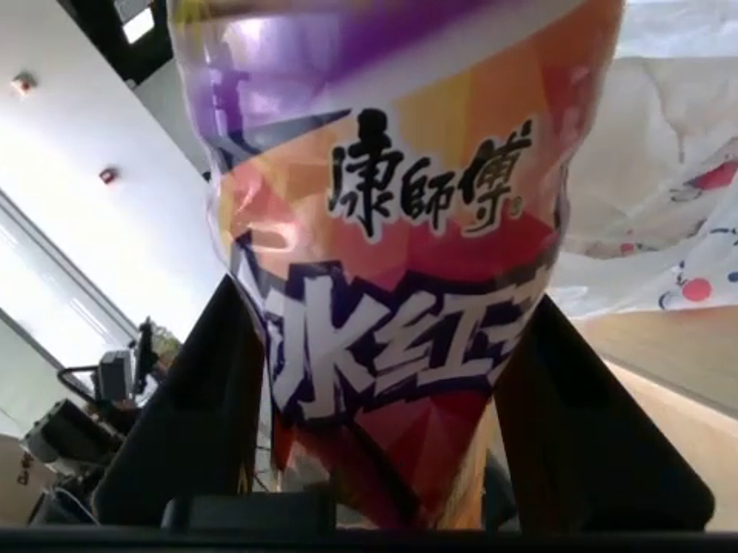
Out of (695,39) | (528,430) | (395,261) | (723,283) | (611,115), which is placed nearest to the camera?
(395,261)

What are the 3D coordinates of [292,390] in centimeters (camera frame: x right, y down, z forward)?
(-1.2, 1.9, 8.1)

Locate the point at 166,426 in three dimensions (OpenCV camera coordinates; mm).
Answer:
(-31, 23, 74)

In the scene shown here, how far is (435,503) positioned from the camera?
0.09 meters

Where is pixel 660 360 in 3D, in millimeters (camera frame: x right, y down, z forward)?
(168, 48, 302)

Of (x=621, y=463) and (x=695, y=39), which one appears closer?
(x=621, y=463)

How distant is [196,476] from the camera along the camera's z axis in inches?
2.67

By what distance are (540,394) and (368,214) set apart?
44 mm

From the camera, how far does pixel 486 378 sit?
8.3 centimetres

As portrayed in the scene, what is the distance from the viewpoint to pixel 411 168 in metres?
0.06

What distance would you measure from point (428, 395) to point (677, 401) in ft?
0.84

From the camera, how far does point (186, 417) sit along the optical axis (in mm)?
76

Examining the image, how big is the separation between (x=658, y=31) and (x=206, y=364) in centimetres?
45.5

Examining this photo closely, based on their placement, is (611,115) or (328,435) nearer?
(328,435)

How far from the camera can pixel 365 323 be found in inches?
2.85

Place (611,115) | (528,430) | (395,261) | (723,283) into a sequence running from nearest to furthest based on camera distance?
1. (395,261)
2. (528,430)
3. (723,283)
4. (611,115)

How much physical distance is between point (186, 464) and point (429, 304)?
0.134 ft

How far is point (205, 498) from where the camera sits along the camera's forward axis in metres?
0.06

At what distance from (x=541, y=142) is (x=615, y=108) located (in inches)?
19.61

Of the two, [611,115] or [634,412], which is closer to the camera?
[634,412]

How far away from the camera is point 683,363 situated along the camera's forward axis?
0.29 meters

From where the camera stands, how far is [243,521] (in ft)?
0.19
